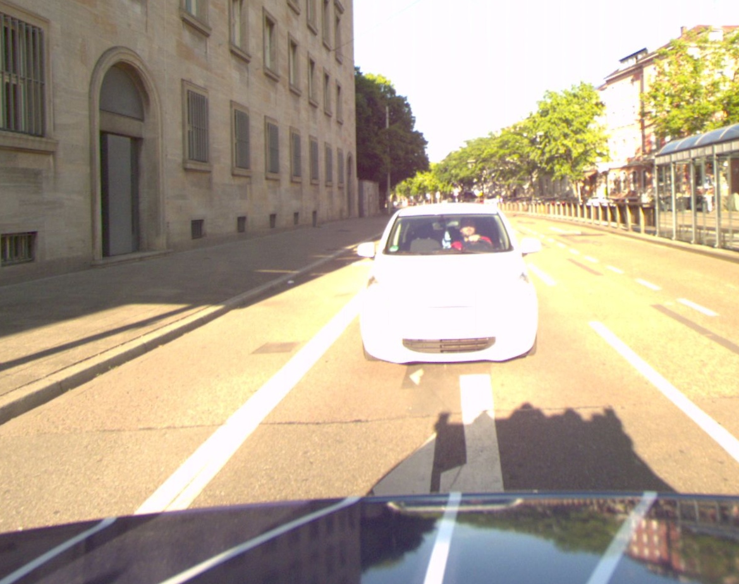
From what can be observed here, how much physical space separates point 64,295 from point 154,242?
15.7 feet

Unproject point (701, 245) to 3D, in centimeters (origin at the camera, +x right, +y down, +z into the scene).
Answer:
(884, -118, 1415)

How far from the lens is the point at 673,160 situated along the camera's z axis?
1471 cm

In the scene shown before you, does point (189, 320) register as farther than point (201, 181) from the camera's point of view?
No

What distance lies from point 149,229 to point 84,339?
8.01 metres

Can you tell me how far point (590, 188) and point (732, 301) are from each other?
226 ft

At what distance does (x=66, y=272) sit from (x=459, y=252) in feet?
27.5

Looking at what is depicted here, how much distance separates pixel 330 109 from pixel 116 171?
69.9 feet

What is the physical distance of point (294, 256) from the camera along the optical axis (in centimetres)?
1625

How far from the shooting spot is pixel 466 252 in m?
6.48

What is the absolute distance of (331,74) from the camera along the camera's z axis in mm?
32739

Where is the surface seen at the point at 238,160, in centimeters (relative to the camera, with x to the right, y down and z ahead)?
(-421, -446, 1958)

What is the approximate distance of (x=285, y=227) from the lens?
24999 millimetres

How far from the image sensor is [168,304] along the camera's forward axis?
9.74 meters

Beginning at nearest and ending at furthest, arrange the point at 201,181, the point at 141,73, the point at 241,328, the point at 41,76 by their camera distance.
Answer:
1. the point at 241,328
2. the point at 41,76
3. the point at 141,73
4. the point at 201,181

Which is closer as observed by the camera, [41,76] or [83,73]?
[41,76]

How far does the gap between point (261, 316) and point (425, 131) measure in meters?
54.0

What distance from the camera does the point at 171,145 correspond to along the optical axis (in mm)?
15428

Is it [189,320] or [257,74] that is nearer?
[189,320]

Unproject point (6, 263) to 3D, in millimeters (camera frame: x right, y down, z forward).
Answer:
(-5987, -585, 10785)

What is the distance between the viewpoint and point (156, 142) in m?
14.7

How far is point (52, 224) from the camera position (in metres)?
11.5

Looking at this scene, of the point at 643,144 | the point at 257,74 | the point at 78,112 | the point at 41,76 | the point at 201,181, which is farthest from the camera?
the point at 643,144
